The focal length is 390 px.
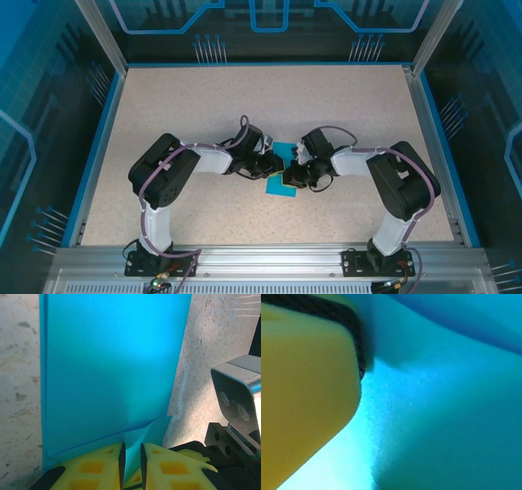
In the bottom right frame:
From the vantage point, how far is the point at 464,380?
6.5 cm

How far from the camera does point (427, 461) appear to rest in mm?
77

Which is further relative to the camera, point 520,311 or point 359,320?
point 359,320

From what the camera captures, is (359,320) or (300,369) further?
(359,320)

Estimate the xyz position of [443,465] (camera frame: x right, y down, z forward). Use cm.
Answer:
(1.0, 1.4, 7.5)

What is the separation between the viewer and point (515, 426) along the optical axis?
6.2 cm

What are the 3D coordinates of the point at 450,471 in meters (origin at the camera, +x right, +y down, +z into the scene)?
(0.011, 0.015, 0.074)

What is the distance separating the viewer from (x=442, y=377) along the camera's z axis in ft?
0.221

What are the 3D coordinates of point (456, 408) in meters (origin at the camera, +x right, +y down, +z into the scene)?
(0.011, 0.003, 0.068)

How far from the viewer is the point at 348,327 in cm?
7.0

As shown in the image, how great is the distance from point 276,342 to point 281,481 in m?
0.020

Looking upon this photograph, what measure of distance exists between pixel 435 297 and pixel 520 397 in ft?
0.067

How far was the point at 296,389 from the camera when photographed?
52mm

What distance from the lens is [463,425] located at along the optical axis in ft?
0.225

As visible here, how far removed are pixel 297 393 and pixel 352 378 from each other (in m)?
0.011

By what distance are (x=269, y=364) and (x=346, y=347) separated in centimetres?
1.3

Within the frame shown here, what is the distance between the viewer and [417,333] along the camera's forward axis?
0.067m

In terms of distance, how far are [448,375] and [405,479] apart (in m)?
0.028

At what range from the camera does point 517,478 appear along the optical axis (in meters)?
0.065
